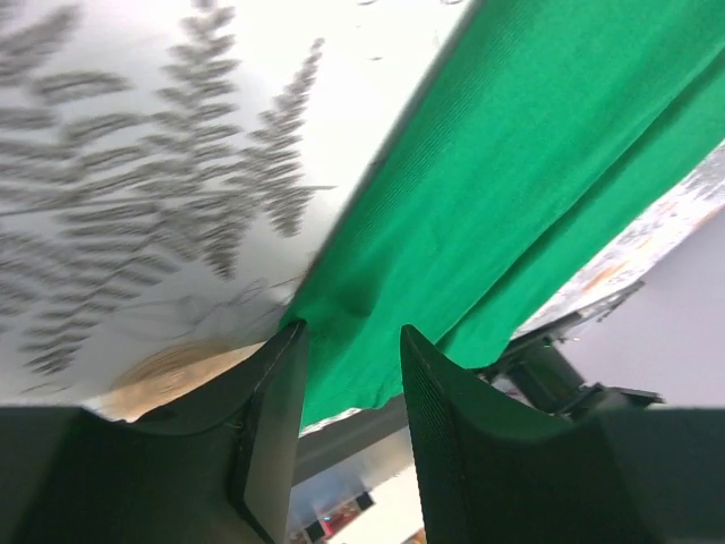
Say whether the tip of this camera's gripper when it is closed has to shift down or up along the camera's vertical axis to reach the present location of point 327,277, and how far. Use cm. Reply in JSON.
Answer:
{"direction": "up", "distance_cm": 1.8}

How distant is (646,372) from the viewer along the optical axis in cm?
66.1

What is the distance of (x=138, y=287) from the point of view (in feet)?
0.317

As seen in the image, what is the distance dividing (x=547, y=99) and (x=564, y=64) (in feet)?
0.033

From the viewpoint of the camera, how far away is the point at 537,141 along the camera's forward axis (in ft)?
0.442

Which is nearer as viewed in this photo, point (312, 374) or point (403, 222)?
point (403, 222)

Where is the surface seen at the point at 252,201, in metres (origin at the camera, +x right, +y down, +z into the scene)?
(-0.022, -0.016, 0.096)

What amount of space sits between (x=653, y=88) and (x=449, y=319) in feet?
0.396

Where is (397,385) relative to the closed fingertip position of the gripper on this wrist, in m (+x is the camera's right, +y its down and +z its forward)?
(0.025, 0.041, 0.091)

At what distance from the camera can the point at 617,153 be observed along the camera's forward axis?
6.69 inches

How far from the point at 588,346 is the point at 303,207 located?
0.742 metres

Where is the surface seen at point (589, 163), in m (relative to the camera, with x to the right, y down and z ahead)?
(0.087, -0.041, 0.161)

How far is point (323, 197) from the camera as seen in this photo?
108 millimetres

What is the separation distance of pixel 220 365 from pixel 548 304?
0.317 metres

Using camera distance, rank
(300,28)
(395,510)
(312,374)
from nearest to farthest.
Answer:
(300,28) < (312,374) < (395,510)

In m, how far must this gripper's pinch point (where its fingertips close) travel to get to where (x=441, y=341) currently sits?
0.103

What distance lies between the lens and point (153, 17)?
5.9 centimetres

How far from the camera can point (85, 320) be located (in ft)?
0.312

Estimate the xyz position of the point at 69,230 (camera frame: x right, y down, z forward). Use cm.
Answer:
(-5.0, -0.8, 7.7)

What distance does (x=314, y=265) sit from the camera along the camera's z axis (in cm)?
12.9

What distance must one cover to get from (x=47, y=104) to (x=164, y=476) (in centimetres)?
5.2

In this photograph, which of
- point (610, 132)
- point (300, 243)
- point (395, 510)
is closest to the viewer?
point (300, 243)

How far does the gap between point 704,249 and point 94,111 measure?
0.702 m

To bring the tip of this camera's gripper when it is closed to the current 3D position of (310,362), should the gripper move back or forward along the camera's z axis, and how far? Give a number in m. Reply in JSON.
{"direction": "forward", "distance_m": 0.020}

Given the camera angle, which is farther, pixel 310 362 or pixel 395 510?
pixel 395 510

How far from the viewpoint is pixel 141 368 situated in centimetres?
12.0

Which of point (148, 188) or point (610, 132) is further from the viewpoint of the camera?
point (610, 132)
